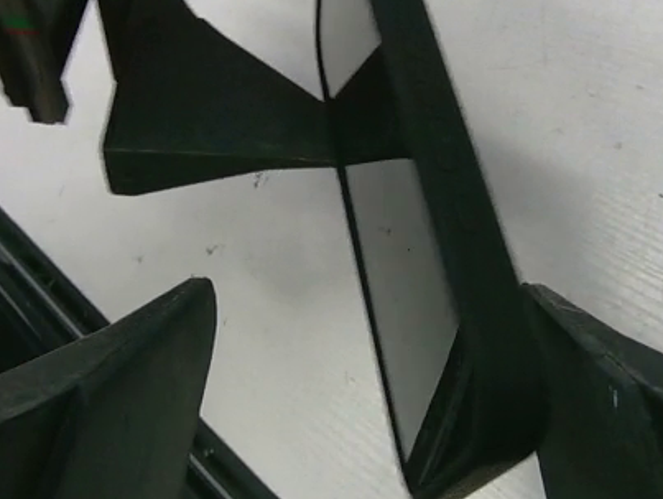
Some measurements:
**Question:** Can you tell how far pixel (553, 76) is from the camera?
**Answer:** About 0.261 m.

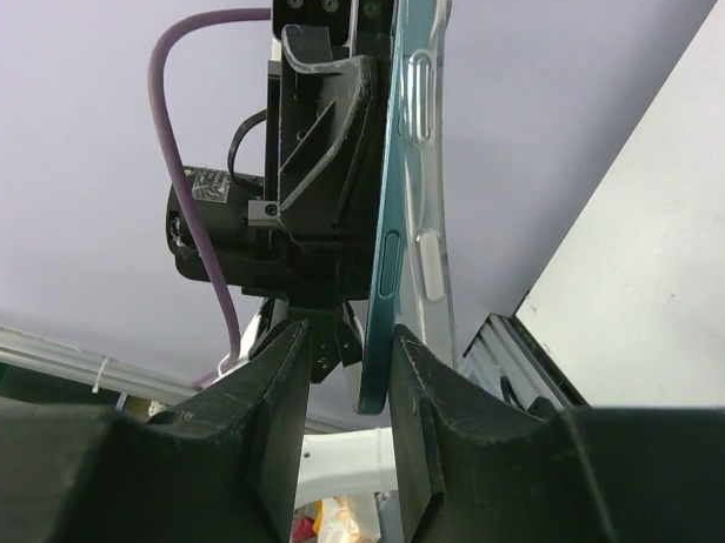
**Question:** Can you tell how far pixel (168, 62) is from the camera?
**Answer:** About 0.531 m.

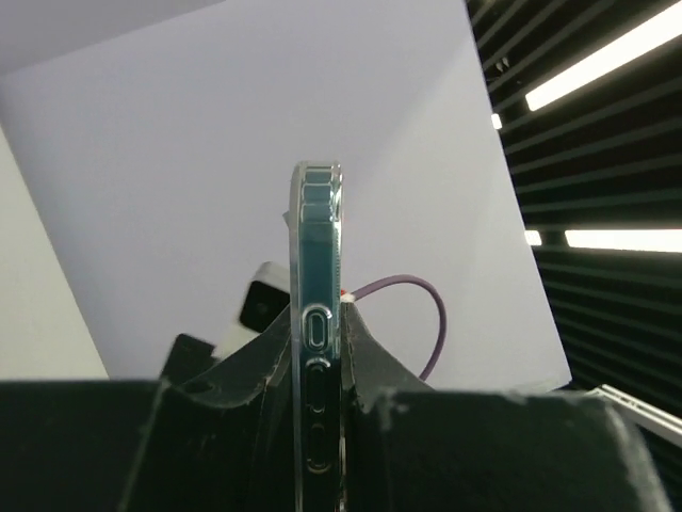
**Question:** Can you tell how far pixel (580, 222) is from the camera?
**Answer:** About 2.714 m.

